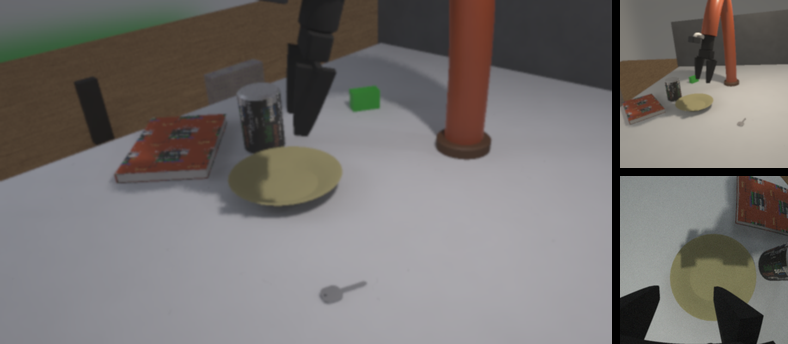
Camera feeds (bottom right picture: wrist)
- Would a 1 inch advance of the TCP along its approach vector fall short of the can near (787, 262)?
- yes
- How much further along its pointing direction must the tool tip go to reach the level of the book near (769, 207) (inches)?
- 6.4 inches
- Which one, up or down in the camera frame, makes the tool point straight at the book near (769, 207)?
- up
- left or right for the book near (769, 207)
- right
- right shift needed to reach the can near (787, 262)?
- yes
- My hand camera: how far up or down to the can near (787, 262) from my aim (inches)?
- 1.0 inches up
